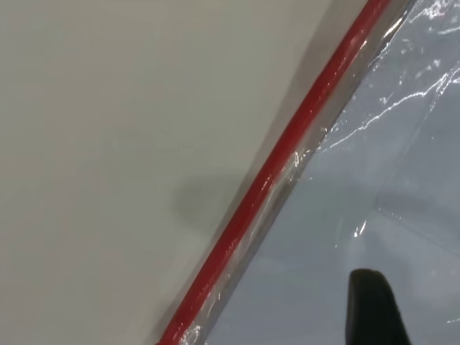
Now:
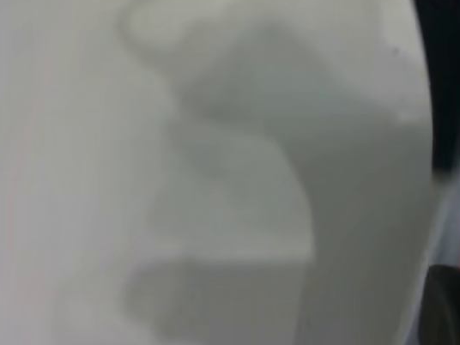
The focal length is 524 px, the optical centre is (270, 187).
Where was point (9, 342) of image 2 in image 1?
[177, 13]
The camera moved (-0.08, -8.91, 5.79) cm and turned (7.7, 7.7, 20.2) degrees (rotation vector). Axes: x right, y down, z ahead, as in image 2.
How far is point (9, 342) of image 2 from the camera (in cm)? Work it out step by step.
Match in image 1: (177, 13)
Lens distortion: small
Without the rotation = (177, 13) rotated by (-7.7, -7.7, -20.2) degrees = (64, 137)
Disparity in y = 137 - 342 = -205 px
Pixels from centre = 137 - 187 = -50 px
Depth = (focal length * move down - pixels from centre * move ahead) / disparity = (524 * (-8.91) - (-50) * 5.79) / (-205) = (-4668.84 - (-289.5)) / (-205) = -4379.34 / (-205) = 21.4 cm
